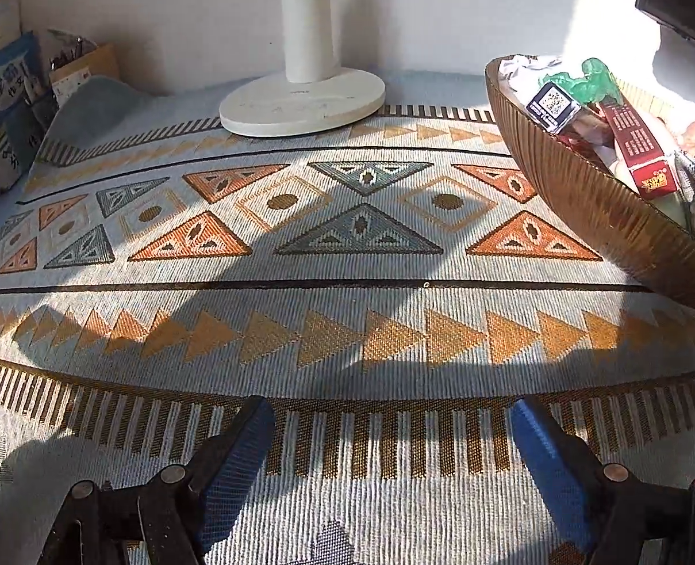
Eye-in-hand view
Along the optical axis, pixel 223,466 is offset behind pixel 179,530 by 0.9in.
Seen from the camera, pixel 449,182 lies at a depth of 8.5in.
The direct distance between pixel 179,530 and pixel 223,466 works out to 0.9in.
In the depth comparison of pixel 118,264 and pixel 683,276, the closer one is pixel 683,276.
In the real scene, pixel 360,244 and pixel 118,264 are separated by 6.0in, point to point.
Pixel 360,244 is at a depth of 7.2in.
Pixel 487,558 is at a depth of 3.4in.
